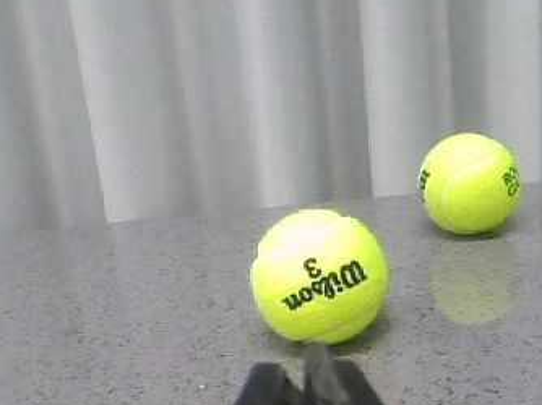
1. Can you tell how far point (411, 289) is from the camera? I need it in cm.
45.8 centimetres
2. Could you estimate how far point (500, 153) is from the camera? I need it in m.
0.521 metres
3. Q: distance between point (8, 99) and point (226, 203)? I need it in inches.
7.9 inches
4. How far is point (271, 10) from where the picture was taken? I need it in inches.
25.0 inches
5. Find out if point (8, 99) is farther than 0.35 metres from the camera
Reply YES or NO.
YES
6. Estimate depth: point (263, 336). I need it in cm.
41.7 centimetres
